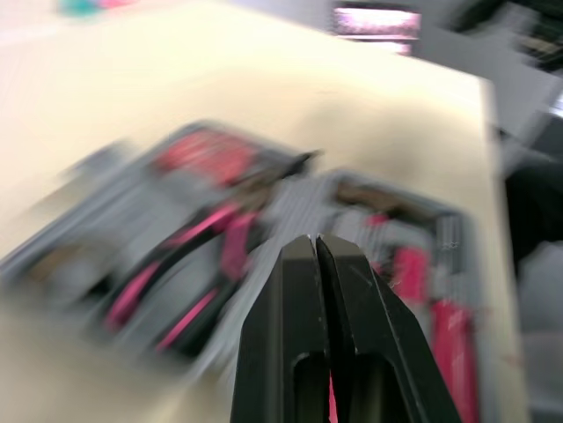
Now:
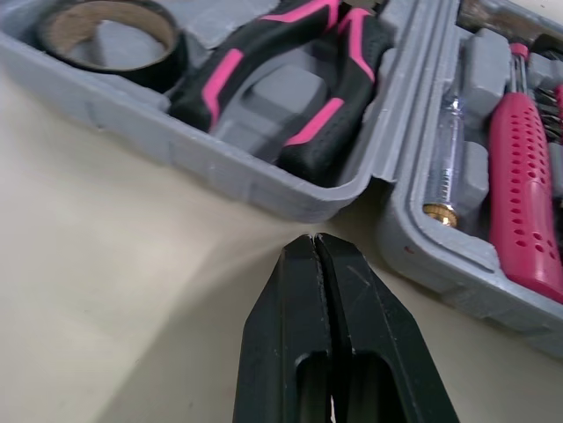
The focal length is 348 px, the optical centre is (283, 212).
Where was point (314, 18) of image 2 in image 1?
[214, 228]
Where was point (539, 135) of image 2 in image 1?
hidden
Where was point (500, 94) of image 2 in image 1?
hidden
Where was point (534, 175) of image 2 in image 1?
hidden
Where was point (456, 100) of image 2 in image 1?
hidden
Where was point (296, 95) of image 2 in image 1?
[193, 287]
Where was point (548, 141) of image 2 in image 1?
hidden
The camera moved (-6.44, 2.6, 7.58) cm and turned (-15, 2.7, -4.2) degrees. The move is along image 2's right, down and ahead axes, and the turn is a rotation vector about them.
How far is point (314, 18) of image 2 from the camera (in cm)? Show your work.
Same point in image 1: (214, 228)
Lens distortion: small
Corrected for the turn = (214, 228) rotated by (15, -2.7, 4.2) degrees = (197, 129)
Parallax in x = 197 − 314 = -117 px
Pixels from centre = 197 − 283 = -86 px
Depth = (focal length × move right − pixels from centre × move ahead) / parallax = (348 × (-6.44) − (-86) × 7.58) / (-117) = (-2241.12 − (-651.88)) / (-117) = -1589.24 / (-117) = 13.6 cm
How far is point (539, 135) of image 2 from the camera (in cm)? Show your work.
Same point in image 1: hidden, so can't triangulate
Depth by eye ≈ 13.0 cm
